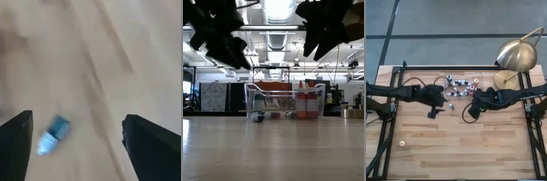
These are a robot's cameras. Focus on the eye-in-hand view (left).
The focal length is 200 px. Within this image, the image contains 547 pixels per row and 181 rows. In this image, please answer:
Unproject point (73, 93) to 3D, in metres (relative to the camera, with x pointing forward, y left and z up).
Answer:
(0.268, 0.023, -0.004)

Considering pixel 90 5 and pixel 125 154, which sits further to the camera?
pixel 90 5

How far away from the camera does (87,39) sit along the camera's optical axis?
0.301 m

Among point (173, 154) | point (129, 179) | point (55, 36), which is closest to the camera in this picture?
point (173, 154)

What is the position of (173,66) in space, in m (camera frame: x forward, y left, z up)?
(0.269, -0.101, 0.030)

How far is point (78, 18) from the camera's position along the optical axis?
0.320m

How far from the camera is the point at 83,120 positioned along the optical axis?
0.252 m

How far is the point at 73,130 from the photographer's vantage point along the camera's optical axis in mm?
248

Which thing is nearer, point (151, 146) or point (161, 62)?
point (151, 146)

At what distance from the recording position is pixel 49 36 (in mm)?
313

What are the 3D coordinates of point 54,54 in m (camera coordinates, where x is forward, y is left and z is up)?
(0.297, 0.053, 0.053)

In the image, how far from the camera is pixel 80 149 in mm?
238

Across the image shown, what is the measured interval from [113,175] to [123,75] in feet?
0.400

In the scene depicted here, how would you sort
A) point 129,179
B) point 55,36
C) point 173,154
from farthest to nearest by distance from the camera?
point 55,36
point 129,179
point 173,154

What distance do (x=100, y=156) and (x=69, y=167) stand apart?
1.49 inches

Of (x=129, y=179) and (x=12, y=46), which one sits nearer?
(x=129, y=179)

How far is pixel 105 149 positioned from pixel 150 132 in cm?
15.9

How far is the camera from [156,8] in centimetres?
31.0

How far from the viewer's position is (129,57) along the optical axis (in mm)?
281

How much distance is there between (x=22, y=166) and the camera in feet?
0.269

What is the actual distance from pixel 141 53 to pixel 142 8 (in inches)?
3.13

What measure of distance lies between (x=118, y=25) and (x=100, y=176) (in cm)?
20.7

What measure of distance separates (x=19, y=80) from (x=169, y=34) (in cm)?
21.7
